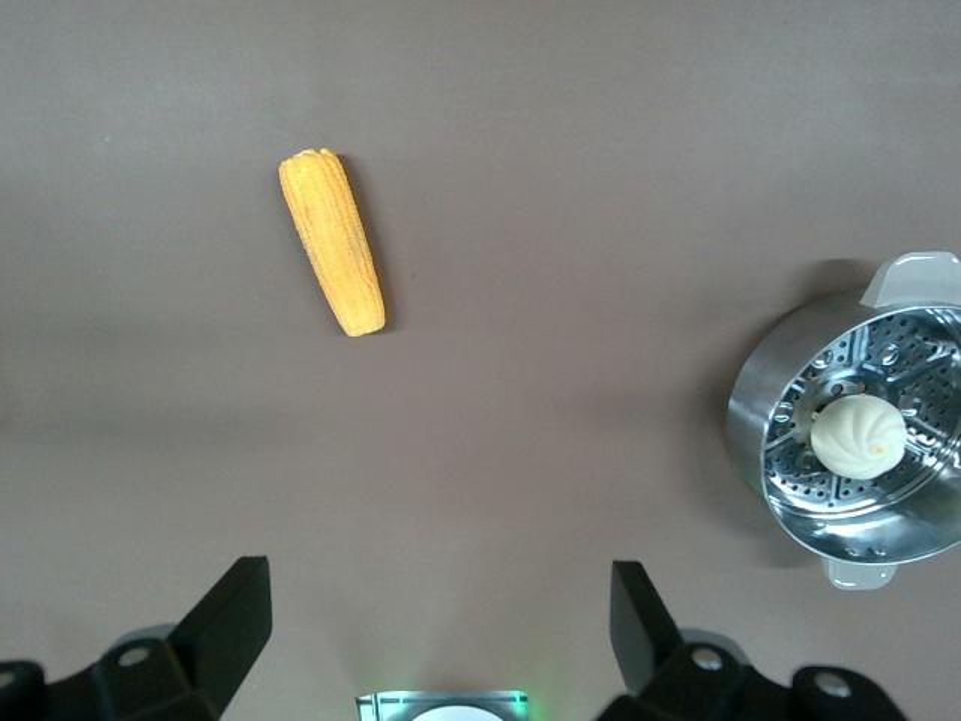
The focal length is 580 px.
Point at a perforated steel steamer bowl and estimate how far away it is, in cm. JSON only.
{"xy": [886, 344], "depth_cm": 52.7}
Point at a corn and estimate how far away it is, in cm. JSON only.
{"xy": [319, 196], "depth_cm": 45.3}
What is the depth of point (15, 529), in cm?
59.8
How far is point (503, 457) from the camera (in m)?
0.571
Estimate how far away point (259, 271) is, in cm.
51.7
